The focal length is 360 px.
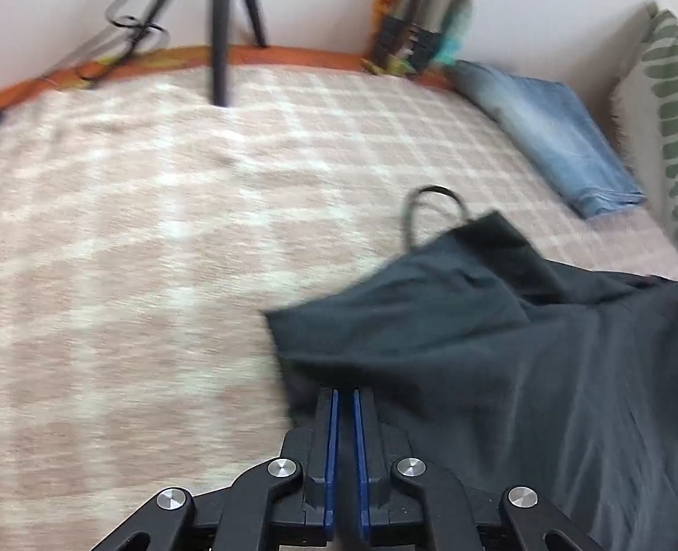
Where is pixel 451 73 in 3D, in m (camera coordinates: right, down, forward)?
(0.149, -0.278, 0.415)

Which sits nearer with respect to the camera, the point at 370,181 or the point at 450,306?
the point at 450,306

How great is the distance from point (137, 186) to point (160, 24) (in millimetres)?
243

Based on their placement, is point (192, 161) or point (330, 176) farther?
point (330, 176)

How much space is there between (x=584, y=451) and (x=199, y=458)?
188mm

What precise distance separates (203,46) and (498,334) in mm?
395

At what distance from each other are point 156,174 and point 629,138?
807 mm

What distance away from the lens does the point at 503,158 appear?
32.7 centimetres

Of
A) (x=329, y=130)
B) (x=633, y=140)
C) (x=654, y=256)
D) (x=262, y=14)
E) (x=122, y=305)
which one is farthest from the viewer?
(x=633, y=140)

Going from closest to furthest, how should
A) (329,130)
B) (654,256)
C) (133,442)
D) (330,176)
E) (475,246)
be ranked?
(133,442)
(475,246)
(330,176)
(329,130)
(654,256)

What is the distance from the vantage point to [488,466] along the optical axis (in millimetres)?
129

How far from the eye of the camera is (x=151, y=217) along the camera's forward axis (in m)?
0.167

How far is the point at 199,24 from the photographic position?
0.296 meters

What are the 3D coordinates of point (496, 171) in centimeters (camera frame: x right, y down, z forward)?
(14.7, -10.0, 30.3)

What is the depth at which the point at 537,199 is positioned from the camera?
300 mm

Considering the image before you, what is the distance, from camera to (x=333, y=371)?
0.444ft

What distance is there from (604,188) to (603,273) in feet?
0.590

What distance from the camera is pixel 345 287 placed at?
0.173 m

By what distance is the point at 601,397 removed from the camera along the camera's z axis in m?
0.164

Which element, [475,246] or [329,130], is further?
[329,130]

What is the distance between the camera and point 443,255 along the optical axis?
7.68 inches

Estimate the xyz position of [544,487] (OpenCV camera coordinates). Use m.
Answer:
(0.098, 0.099, 0.127)

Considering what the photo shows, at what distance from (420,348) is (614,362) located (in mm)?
152
